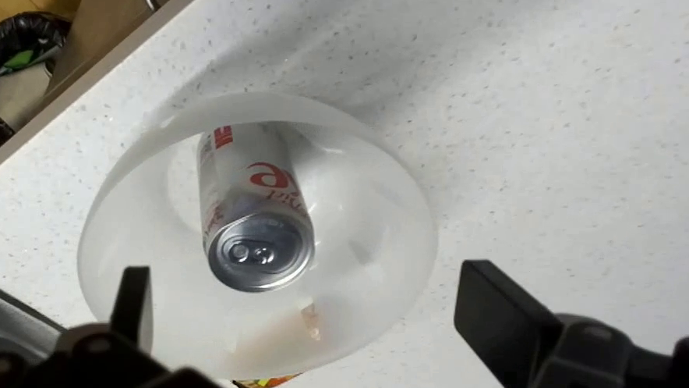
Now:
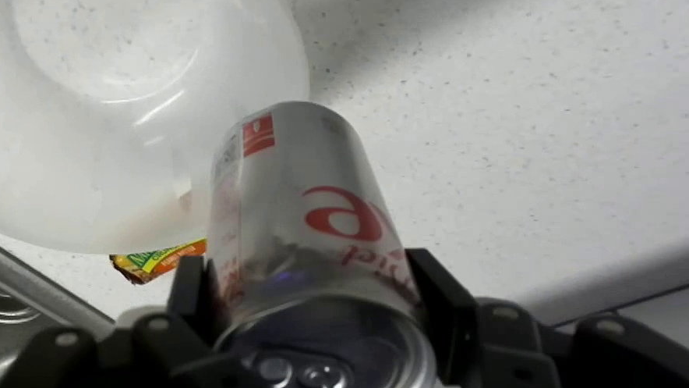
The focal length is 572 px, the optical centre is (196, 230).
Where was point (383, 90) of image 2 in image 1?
[476, 218]
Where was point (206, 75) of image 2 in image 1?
[324, 217]
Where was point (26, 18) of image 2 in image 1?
[176, 183]
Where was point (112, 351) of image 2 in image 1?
on the gripper
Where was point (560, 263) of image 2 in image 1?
hidden
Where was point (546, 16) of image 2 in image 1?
[617, 154]
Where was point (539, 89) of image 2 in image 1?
[614, 209]
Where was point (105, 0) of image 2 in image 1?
hidden
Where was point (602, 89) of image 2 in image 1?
[671, 206]
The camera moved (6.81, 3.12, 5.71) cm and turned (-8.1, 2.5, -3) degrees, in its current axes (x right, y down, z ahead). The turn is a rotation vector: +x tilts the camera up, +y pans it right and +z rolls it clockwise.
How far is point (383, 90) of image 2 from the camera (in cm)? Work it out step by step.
In image 1: (476, 218)
Lens distortion: small
Without the rotation = (476, 218) rotated by (8.1, -2.5, 3) degrees = (451, 151)
Shift in x = 451 - 383 = 68 px
Pixels from centre = 451 - 196 = 255 px
Depth = (focal length * move right - pixels from centre * move ahead) / shift = (572 * 6.81 - 255 * 5.71) / 68 = (3895.32 - 1456.05) / 68 = 2439.27 / 68 = 35.9 cm
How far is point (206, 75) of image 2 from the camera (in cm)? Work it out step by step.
In image 1: (324, 217)
Lens distortion: small
Without the rotation = (324, 217) rotated by (8.1, -2.5, 3) degrees = (302, 142)
Shift in x = 302 - 206 = 96 px
Pixels from centre = 302 - 196 = 106 px
Depth = (focal length * move right - pixels from centre * move ahead) / shift = (572 * 6.81 - 106 * 5.71) / 96 = (3895.32 - 605.26) / 96 = 3290.06 / 96 = 34.3 cm
